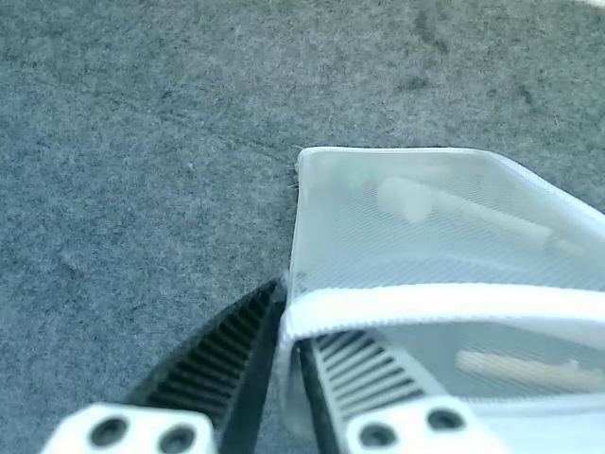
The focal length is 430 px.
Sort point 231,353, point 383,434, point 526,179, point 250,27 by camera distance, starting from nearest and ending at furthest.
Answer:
point 383,434
point 231,353
point 526,179
point 250,27

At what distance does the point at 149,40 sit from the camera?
29.5 centimetres

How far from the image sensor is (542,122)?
271 mm

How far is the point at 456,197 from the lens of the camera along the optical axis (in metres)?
0.26

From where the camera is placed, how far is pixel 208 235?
0.904 ft

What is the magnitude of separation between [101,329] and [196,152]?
0.13 meters

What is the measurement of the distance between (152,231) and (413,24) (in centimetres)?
21.9

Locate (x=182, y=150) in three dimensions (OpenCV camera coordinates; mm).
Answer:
(-78, -49, 284)

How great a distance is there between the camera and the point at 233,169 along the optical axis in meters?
0.28

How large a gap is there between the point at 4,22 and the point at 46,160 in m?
0.11

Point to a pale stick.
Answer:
[529, 369]

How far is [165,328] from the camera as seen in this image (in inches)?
10.62

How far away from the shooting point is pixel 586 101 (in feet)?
0.89

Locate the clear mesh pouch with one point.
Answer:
(425, 255)

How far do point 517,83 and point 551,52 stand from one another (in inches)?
1.23

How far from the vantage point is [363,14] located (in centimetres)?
28.8

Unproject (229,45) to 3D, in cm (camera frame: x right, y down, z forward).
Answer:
(-4.8, -12.1, 29.1)

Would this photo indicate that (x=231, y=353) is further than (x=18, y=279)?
No

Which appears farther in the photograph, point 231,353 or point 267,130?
point 267,130
